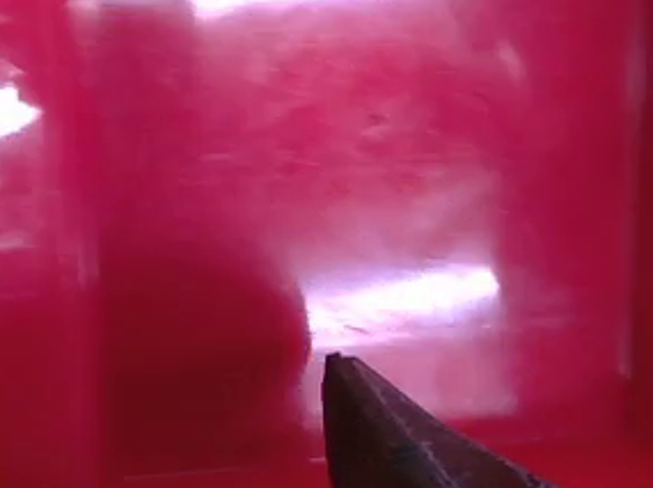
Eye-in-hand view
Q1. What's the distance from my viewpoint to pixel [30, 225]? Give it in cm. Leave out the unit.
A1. 8.8

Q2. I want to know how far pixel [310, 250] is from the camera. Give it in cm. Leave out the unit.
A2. 16.8

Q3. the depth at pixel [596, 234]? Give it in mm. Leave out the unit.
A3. 182

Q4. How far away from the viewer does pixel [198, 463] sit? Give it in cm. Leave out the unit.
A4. 17.1

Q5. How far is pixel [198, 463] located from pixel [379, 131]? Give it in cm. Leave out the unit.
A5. 7.2

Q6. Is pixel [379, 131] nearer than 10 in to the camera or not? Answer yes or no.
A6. Yes

